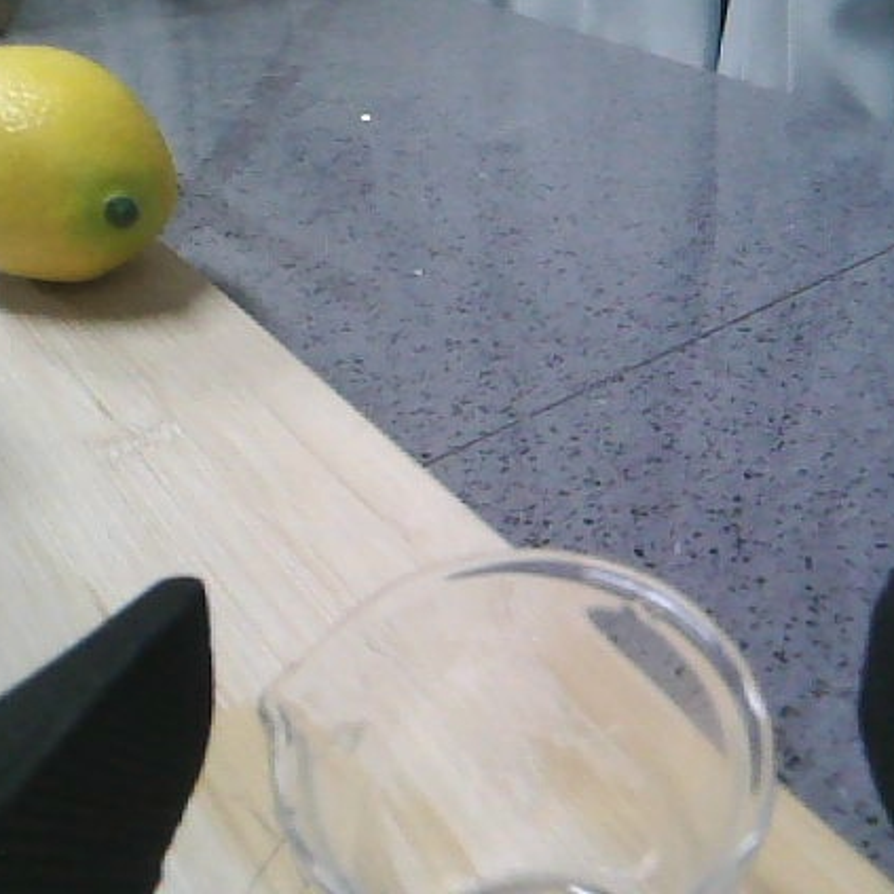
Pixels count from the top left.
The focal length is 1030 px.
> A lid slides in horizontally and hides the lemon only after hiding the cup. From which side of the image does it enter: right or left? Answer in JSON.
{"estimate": "right"}
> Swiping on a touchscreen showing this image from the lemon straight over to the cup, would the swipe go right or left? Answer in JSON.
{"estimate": "right"}
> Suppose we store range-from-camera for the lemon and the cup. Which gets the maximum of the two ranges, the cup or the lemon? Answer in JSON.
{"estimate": "the lemon"}
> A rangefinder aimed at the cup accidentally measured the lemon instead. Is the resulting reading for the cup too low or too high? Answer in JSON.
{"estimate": "too high"}
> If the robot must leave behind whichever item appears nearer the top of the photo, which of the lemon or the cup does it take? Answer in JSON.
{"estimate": "the cup"}
